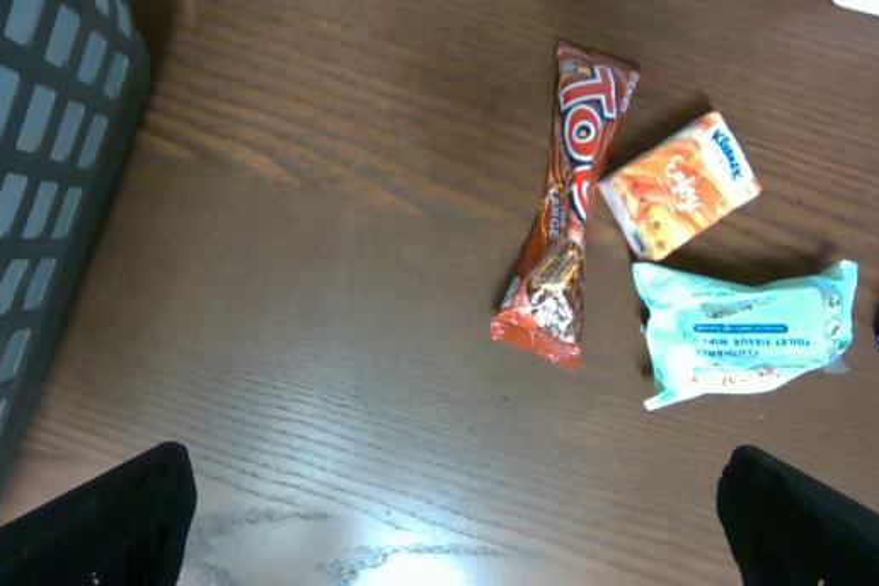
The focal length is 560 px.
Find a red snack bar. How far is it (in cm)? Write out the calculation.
Location: (539, 319)
Opposite edges: (533, 350), (603, 57)
Size in the image = √((603 - 533)² + (350 - 57)²) = 301 px
Real size ≈ 16.8 cm
Distance from the camera = focal length × real size / size in the image = 560 × 16.8 / 301 = 31.3 cm
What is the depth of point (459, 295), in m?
0.32
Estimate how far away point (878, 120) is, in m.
0.33
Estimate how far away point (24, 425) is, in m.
0.31
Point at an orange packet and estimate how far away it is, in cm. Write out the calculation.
Location: (672, 193)
Opposite edges: (620, 226), (740, 150)
Size in the image = √((740 - 620)² + (226 - 150)²) = 142 px
Real size ≈ 7.6 cm
Distance from the camera = focal length × real size / size in the image = 560 × 7.6 / 142 = 30.0 cm
